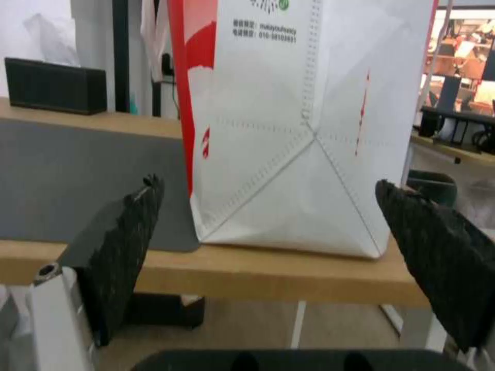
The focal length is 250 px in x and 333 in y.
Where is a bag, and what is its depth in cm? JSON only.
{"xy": [298, 89], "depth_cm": 22.6}
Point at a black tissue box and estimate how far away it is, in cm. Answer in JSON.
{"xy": [40, 85], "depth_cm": 69.0}
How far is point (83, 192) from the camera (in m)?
0.324
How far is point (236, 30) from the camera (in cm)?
22.5
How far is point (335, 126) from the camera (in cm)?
22.9
